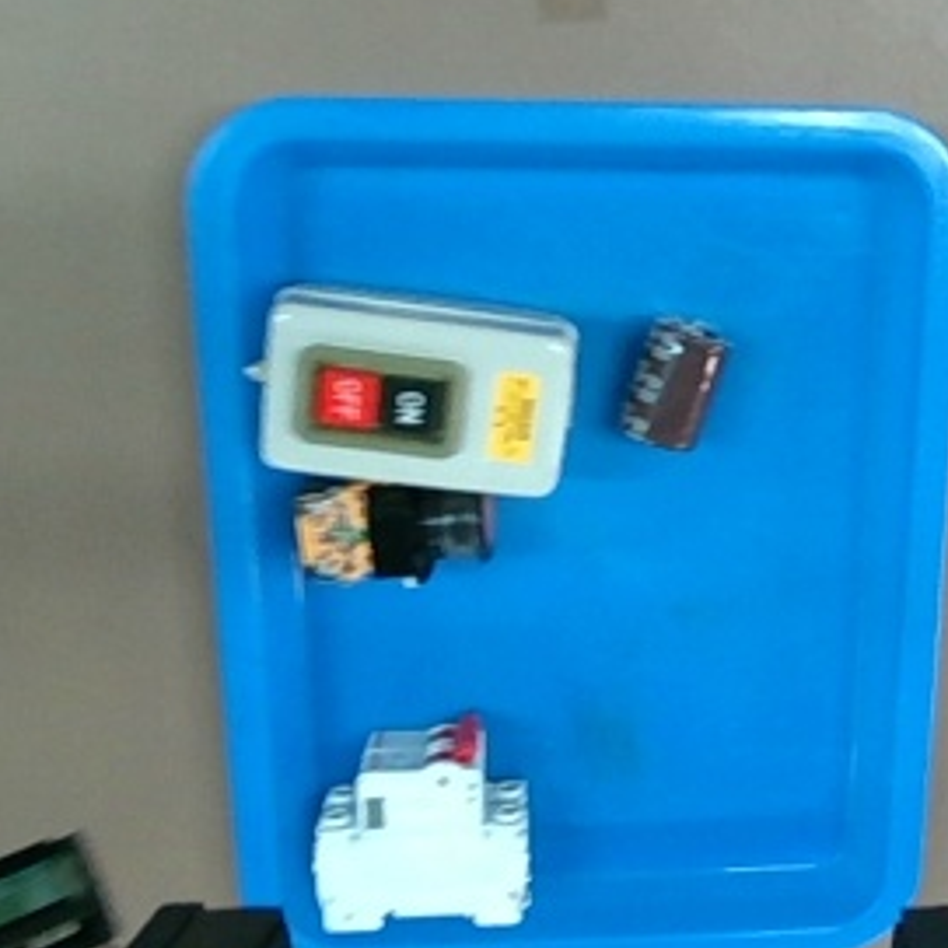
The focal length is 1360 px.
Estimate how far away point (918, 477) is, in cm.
49.4
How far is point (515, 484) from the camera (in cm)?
45.5
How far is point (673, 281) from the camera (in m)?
0.49
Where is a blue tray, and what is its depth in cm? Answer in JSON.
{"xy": [932, 519], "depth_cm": 49.9}
